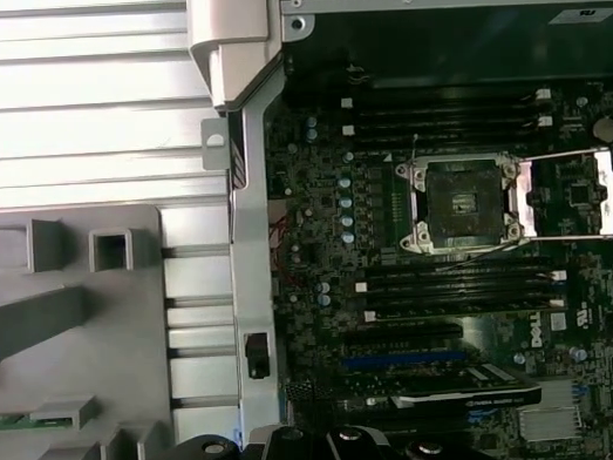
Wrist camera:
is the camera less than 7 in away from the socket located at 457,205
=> nope
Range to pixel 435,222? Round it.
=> 14 in from the camera.
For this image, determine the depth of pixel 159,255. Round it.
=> Roughly 14 in.
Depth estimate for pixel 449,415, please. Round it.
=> Its depth is about 14 in.
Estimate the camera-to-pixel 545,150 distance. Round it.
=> 14 in or so.
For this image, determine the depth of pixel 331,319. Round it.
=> Pixel 331,319 sits about 14 in away.
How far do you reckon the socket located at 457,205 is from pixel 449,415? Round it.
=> It's about 6 in.
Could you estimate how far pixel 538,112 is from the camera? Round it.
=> Maybe 14 in.
